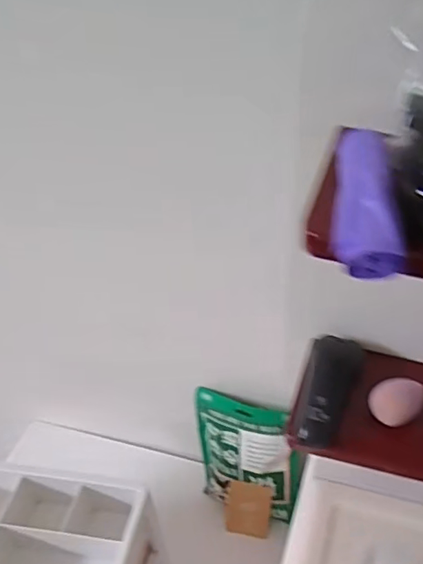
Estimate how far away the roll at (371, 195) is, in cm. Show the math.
Opposite edges: (347, 129), (375, 279)
Real size ≈ 9.3 cm
Size in the image = √((375 − 347)² + (279 − 129)²) = 153 px
Focal length ≈ 540 px
Distance = focal length × real size ÷ size in the image = 540 × 9.3 ÷ 153 = 32.8 cm
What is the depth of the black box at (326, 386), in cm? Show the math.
Opposite edges: (342, 338), (309, 449)
Real size ≈ 11.3 cm
Size in the image = √((342 − 309)² + (449 − 338)²) = 116 px
Distance = focal length × real size ÷ size in the image = 540 × 11.3 ÷ 116 = 52.6 cm
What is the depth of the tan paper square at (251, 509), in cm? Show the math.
Opposite edges: (248, 482), (248, 536)
Real size ≈ 8.0 cm
Size in the image = 536 − 482 = 54 px
Distance = focal length × real size ÷ size in the image = 540 × 8.0 ÷ 54 = 80.0 cm
